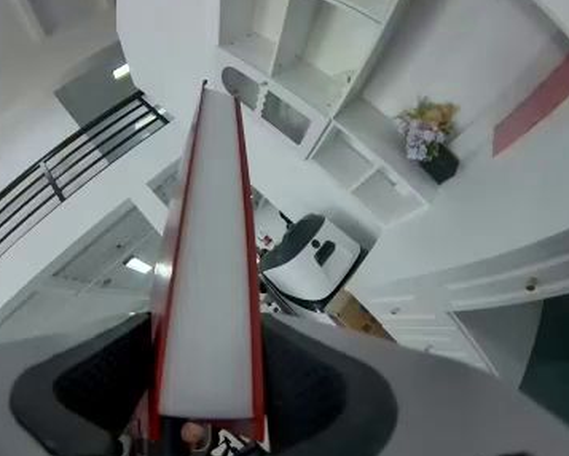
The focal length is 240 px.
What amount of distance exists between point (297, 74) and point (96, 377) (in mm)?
382

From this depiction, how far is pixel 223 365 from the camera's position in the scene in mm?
91

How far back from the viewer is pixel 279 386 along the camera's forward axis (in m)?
0.09

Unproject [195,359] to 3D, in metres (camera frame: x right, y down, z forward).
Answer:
(-0.032, 0.053, 0.087)

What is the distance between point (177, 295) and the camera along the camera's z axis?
94 mm

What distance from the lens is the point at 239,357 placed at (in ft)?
0.31

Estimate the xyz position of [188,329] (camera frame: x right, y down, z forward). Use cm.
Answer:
(-3.7, 4.3, 9.2)

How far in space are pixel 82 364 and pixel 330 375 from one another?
0.07 m

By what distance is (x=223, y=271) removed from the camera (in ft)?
0.35

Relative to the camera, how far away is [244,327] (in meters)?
0.10

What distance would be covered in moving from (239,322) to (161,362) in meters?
0.04

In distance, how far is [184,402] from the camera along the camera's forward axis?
76 millimetres

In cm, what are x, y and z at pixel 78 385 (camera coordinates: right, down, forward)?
(-5.4, 4.9, 4.8)

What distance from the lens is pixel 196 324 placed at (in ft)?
0.31

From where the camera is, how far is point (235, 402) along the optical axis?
0.276 feet

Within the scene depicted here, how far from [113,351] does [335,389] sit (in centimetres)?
7.3
